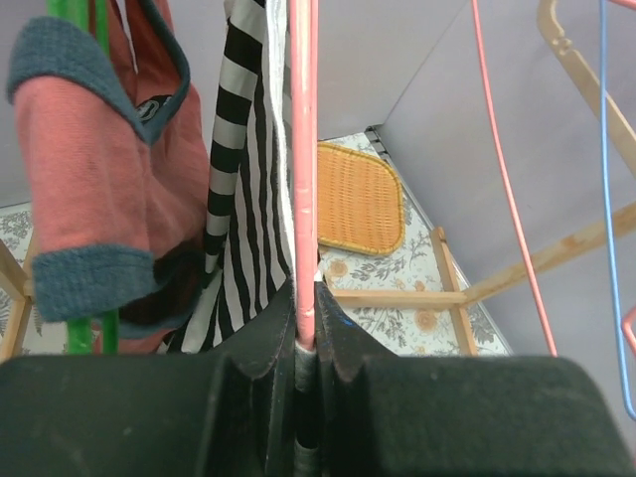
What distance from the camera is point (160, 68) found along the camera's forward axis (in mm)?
271

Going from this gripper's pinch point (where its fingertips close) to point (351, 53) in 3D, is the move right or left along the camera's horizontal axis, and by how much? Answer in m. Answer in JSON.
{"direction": "right", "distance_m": 0.062}

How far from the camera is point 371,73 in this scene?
634 millimetres

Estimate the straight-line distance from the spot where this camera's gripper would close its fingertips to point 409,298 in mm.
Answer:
452

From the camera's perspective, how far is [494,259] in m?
0.661

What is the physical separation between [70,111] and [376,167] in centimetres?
65.1

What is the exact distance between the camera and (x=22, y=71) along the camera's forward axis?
78 millimetres

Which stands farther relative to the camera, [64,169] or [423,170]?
[423,170]

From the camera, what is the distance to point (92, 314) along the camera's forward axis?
0.091 m

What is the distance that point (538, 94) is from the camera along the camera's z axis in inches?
20.79

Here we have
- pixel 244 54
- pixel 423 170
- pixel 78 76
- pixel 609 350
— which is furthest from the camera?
pixel 423 170

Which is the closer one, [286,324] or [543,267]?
[286,324]

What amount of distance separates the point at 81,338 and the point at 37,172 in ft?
0.130

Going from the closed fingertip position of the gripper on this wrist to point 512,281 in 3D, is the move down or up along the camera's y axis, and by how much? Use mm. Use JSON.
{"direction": "down", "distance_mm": 36}

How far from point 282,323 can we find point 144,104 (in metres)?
0.226

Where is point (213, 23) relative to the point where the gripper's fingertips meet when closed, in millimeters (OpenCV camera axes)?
(-105, -257, 272)

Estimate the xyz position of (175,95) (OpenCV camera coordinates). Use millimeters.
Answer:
(-86, -94, 248)

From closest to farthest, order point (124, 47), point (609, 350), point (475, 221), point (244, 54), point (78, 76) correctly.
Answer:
point (78, 76) → point (244, 54) → point (124, 47) → point (609, 350) → point (475, 221)

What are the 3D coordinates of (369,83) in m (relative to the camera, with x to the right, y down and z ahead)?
(0.100, -0.268, 0.659)

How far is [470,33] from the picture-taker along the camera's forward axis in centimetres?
58.7

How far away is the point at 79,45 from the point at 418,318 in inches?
23.33

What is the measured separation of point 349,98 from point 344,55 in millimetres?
107

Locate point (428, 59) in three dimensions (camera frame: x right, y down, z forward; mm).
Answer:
(203, -313, 661)

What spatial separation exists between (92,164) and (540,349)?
0.716m

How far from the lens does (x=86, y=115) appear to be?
8.8cm

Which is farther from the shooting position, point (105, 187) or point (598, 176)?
point (598, 176)

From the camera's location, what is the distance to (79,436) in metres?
0.029
